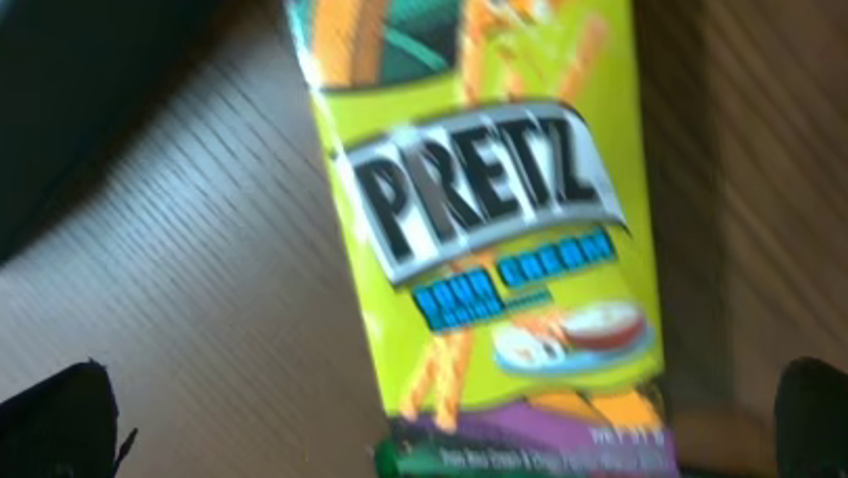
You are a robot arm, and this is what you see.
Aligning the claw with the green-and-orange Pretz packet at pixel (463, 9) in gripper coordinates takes 0.6 centimetres right and 4.0 centimetres up.
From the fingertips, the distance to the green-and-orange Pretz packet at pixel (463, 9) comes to 9.0 centimetres.
